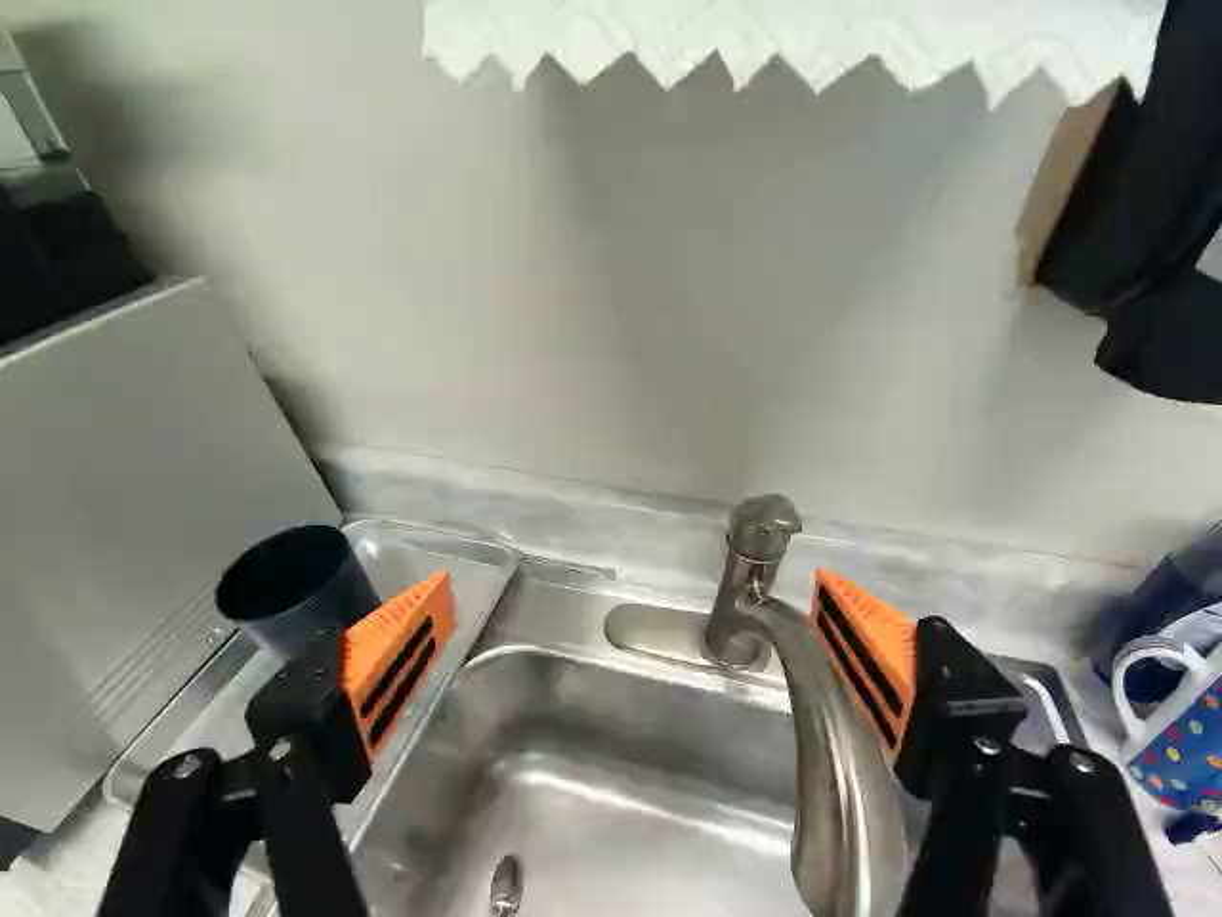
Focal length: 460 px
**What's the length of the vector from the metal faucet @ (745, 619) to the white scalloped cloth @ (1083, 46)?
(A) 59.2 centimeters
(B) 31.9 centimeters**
B

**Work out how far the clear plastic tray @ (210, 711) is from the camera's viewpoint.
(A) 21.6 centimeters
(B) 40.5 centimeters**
B

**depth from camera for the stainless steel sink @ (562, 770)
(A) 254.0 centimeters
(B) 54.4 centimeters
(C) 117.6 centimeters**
B

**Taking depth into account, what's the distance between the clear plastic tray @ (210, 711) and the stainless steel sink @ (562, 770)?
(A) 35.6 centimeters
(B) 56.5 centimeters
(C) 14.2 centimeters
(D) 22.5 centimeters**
A

